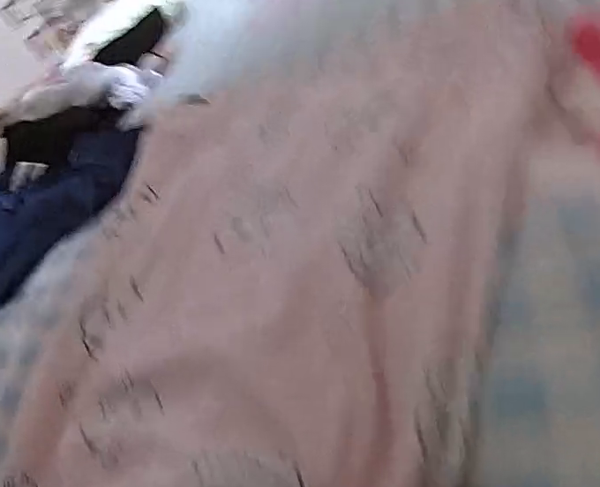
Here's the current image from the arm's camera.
> depth from camera for point (26, 110)
(in mm) Leave out the unit.
566
> Check which of point (195, 0) and point (21, 156) is farther from the camera.
point (195, 0)
> Need to know if point (357, 205) is further from the camera than point (315, 460).
Yes
> Estimate the camera's range to point (216, 33). (in mm) Leave out the unit.
676
> Depth to point (430, 475), please. (in mm) Leave out the unit.
128
> Tell me how far it is between point (216, 33) and point (315, 460). (in mm) Leave out the unit.
643
